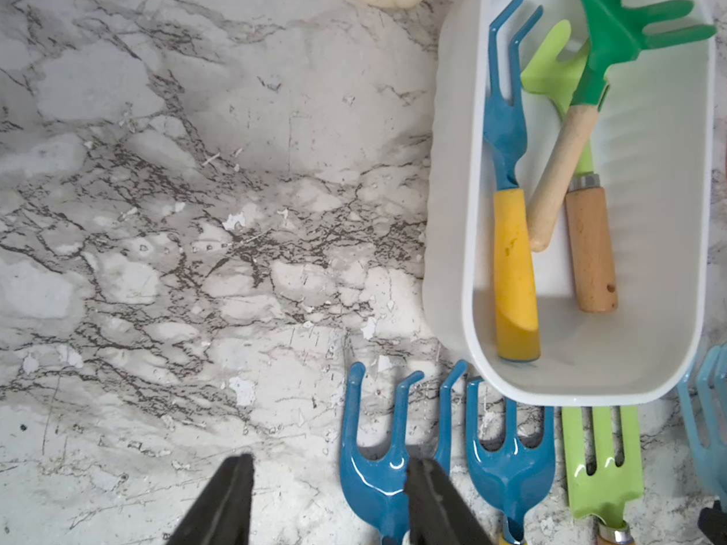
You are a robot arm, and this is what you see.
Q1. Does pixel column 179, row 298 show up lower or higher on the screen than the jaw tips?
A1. higher

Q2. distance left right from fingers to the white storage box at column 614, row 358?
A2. right 7.1in

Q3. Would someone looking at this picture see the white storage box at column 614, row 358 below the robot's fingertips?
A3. no

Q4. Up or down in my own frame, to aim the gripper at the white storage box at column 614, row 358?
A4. down

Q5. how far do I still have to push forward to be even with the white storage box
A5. 5.1in

